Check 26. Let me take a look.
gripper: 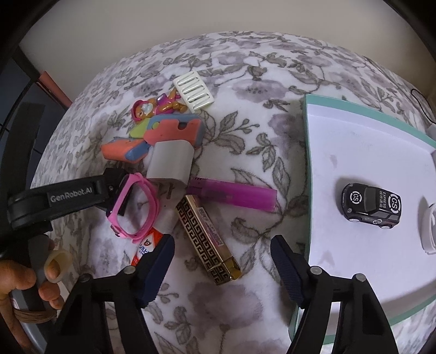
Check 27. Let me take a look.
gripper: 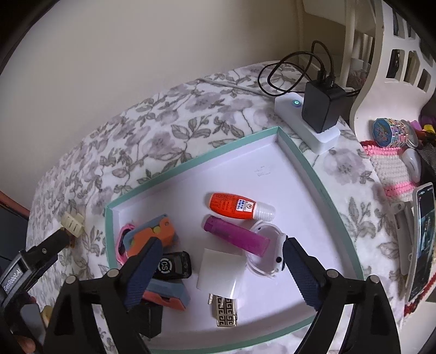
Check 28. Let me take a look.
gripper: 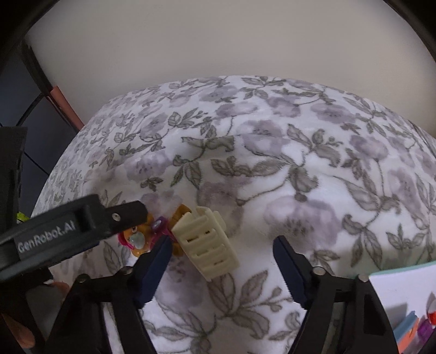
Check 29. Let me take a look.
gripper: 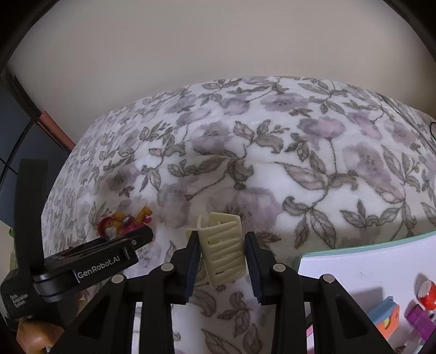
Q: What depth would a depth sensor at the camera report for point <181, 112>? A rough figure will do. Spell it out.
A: Thirty centimetres
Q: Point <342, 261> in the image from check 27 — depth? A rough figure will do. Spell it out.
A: Fifteen centimetres
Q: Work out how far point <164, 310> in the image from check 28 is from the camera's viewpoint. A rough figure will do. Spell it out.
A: Thirteen centimetres
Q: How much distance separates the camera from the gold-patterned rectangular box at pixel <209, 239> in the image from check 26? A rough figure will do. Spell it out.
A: Thirteen centimetres
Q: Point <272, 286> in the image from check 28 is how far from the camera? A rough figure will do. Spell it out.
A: Twelve centimetres
